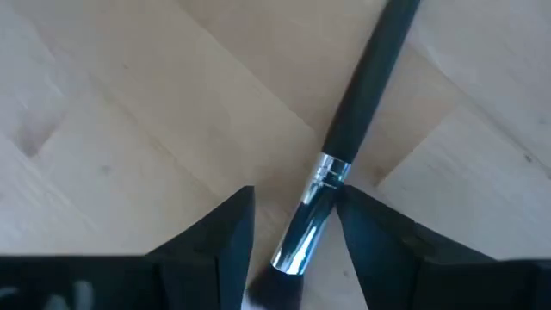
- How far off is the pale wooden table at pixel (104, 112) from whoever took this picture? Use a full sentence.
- The distance between the lens and the pale wooden table at pixel (104, 112) is 0.114 m.
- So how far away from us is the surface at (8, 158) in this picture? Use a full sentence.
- The picture puts the surface at (8, 158) at a depth of 0.122 m.
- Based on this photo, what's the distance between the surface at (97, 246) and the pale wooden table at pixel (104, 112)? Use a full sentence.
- The direct distance between the surface at (97, 246) and the pale wooden table at pixel (104, 112) works out to 0.058 m.
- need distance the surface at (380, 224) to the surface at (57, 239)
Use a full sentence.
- The direct distance between the surface at (380, 224) and the surface at (57, 239) works out to 0.135 m.
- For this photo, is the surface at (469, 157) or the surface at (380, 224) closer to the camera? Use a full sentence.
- Between the surface at (469, 157) and the surface at (380, 224), the one that comes first in depth is the surface at (380, 224).
